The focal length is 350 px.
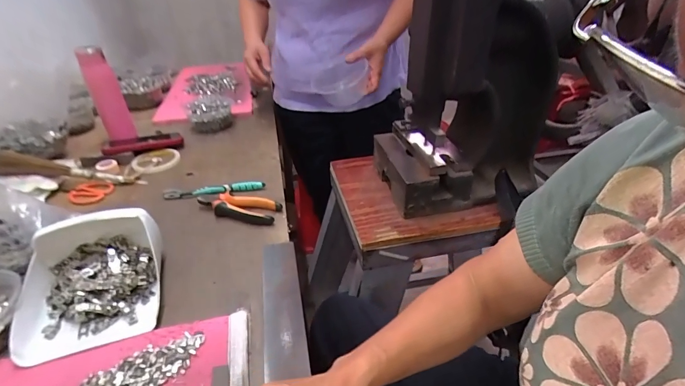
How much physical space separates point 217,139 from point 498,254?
0.715 metres

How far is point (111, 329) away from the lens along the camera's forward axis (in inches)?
16.41

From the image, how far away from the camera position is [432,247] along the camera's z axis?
0.637m

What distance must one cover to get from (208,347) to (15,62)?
1200mm

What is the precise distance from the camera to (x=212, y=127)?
0.902 meters

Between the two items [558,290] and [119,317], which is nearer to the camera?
[558,290]

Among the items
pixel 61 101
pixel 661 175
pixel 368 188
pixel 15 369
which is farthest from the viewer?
pixel 61 101

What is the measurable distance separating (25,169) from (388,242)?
70.3 centimetres

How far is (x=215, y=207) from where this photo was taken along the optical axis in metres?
0.609

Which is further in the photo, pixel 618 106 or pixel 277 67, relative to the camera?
pixel 277 67

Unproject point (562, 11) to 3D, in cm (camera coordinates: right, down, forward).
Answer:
(37.2, -30.7, 59.3)

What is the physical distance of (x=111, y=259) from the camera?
0.461m

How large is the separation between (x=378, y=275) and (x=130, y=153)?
60.5cm

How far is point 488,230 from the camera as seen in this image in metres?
0.640

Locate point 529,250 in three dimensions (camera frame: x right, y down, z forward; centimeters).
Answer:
(17.8, 5.5, 33.4)

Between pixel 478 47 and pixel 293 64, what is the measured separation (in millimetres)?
521

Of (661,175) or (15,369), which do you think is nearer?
(661,175)

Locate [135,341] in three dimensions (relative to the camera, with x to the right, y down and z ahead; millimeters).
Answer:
(-239, 172, 404)

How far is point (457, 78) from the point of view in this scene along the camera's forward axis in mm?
543

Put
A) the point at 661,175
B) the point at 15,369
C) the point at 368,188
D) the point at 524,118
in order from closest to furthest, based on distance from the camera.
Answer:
the point at 661,175 < the point at 15,369 < the point at 524,118 < the point at 368,188

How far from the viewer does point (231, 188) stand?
67.4 cm

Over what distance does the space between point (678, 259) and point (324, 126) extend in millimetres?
896

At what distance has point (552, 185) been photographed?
1.041 ft
